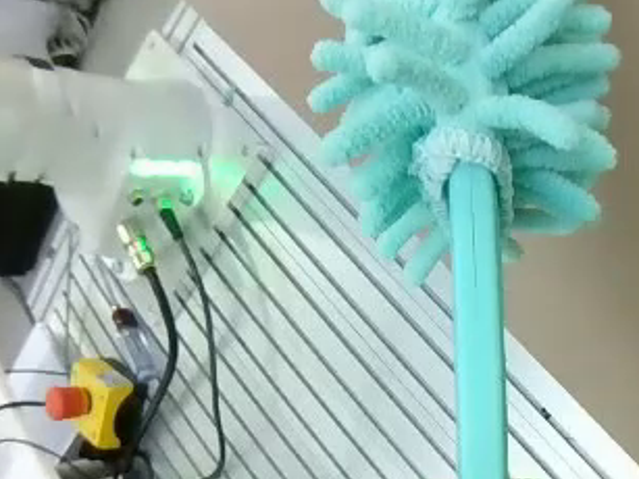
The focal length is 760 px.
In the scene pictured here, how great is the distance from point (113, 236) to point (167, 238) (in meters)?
0.06

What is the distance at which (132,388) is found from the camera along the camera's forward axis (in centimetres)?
78.6

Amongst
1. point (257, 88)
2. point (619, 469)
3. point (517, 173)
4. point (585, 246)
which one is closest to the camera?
point (517, 173)

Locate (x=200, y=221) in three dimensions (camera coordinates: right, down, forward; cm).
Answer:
(-11.9, -1.9, 75.6)

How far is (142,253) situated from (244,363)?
0.15 metres

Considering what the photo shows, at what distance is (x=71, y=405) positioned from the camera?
772mm

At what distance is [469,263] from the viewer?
13.5 cm

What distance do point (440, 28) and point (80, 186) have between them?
1.965ft

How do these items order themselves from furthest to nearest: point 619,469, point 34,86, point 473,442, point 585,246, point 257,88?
1. point 257,88
2. point 34,86
3. point 619,469
4. point 585,246
5. point 473,442

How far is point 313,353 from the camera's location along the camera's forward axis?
2.178ft

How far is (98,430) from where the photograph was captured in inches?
30.38

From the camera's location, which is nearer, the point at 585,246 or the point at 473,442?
the point at 473,442

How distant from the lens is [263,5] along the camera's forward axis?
1.912ft

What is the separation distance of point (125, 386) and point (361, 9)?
69.2 cm

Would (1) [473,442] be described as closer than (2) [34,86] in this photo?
Yes

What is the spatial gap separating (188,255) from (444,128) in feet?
2.02

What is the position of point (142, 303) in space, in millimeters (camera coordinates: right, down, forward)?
(-193, 66, 808)

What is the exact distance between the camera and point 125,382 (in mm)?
787

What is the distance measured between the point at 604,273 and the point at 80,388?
1.933 feet

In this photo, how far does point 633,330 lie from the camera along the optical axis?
1.235 ft

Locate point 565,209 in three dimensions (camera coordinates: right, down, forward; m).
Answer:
(0.051, -0.007, 0.155)

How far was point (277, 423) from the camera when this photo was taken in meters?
0.69

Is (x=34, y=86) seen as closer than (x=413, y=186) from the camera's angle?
No
